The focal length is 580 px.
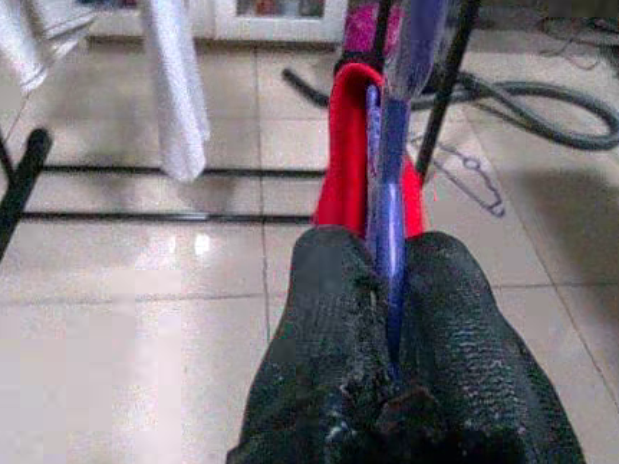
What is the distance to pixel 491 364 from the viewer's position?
6.2 centimetres

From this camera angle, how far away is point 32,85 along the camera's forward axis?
758 mm

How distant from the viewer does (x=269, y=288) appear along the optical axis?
1011 millimetres

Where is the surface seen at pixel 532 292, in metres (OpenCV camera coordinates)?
(0.406, 0.110, 1.043)

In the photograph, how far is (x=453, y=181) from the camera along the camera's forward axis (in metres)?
1.26

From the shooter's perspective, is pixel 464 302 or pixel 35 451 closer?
pixel 464 302

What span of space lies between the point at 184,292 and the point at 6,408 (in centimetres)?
30.1

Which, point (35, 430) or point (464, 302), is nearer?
point (464, 302)

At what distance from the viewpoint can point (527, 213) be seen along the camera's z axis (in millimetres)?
1207

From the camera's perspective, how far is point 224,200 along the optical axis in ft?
3.85

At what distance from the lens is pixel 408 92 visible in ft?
0.24

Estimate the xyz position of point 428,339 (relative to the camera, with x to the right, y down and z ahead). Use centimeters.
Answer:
(1.4, 1.3, 6.7)

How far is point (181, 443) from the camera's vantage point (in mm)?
815

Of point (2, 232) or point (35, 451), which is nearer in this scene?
point (35, 451)

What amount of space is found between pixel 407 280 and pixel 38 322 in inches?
38.25

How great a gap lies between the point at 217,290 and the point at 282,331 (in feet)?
3.11

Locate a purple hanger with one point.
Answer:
(418, 9)
